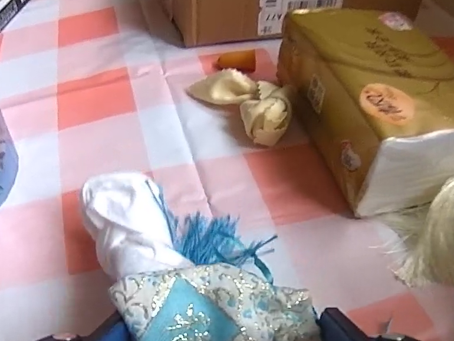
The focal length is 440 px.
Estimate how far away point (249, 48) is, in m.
0.340
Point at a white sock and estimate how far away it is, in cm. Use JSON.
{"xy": [130, 222], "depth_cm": 16.0}
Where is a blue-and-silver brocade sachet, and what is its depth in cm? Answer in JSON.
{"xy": [212, 328], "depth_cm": 13.5}
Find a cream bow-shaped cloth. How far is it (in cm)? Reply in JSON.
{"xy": [247, 101], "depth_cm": 26.5}
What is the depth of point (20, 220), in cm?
23.2
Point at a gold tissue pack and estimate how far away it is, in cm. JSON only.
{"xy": [389, 104], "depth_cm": 20.8}
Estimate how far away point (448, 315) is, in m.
0.203
